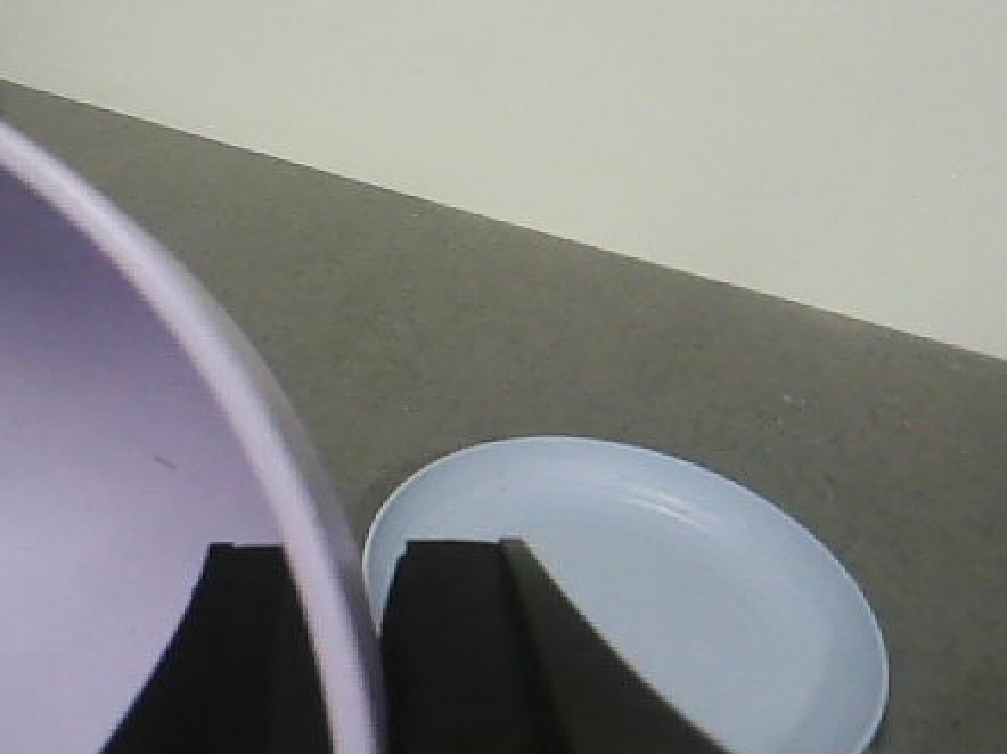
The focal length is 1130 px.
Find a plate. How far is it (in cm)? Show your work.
Pixel: (725, 604)
Edges: (400, 487), (888, 690)
Size in the image = √((888 − 400)² + (690 − 487)²) = 529 px
Physical size ≈ 22.4 cm
Depth = focal length × physical size ÷ size in the image = 1130 × 22.4 ÷ 529 = 47.8 cm
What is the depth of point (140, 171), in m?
0.96
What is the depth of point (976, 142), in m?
0.74
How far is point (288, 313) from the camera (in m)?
0.77
